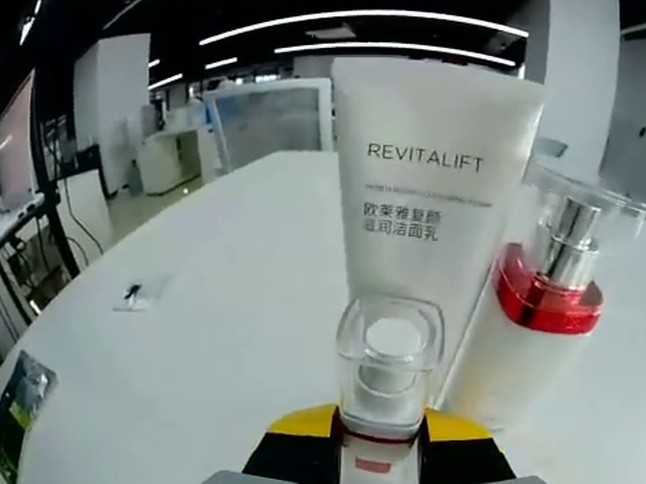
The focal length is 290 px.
How much deeper does the surface at column 222, row 141 sit in the image than the surface at column 274, row 382 (cm)? Return JSON.
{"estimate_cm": 79.8}
The surface at column 201, row 67 is how far from the camera (cm)? Return JSON.
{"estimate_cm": 462.1}
What is the distance between the camera and the surface at column 134, row 357 (cm)? Return JSON.
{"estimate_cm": 20.7}
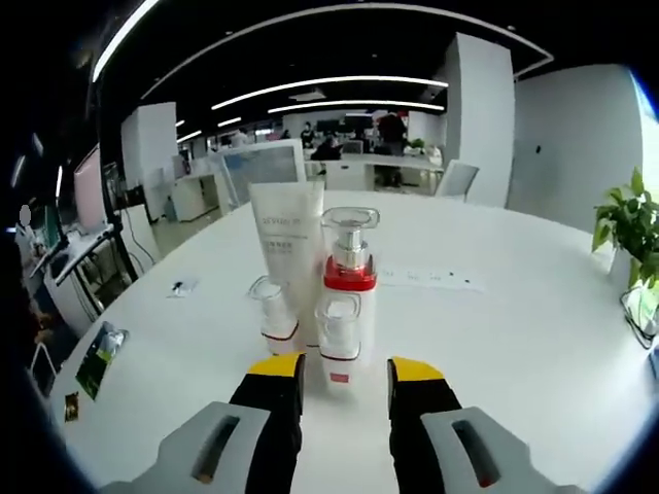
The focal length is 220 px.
How much deeper does the surface at column 323, row 157 sit in the image than the surface at column 484, row 379 (cm)? Return JSON.
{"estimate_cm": 194.0}
The surface at column 386, row 402 is how far from the camera (cm)? Return JSON.
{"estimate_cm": 17.8}
What is the distance between the camera and the surface at column 196, row 207 (cm)? Return JSON.
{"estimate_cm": 291.4}
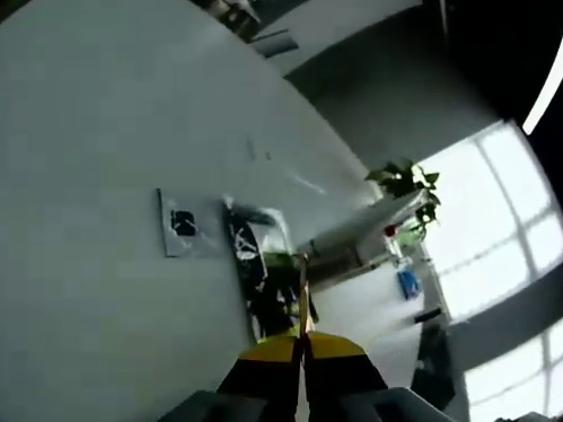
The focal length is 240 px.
How much deeper does the surface at column 415, row 107 sit in the image than the surface at column 155, row 122 (cm)? Return JSON.
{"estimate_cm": 209.5}
The surface at column 155, row 274 is how far from the camera (cm)? Return JSON.
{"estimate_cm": 15.2}
What is the distance between the camera and the surface at column 359, row 106 (cm)? Return JSON.
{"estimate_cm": 267.1}
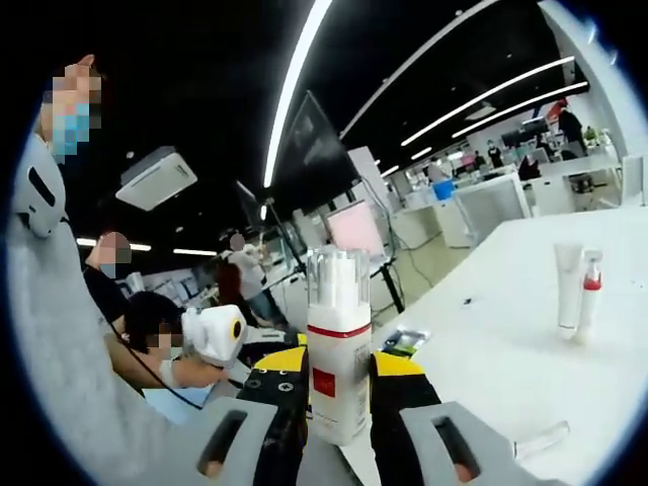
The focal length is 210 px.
The surface at column 363, row 188 is how far from the camera (cm)? Return JSON.
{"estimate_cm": 463.4}
What is the distance between the camera and the surface at column 483, row 253 (cm)? Return JSON.
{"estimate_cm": 71.1}
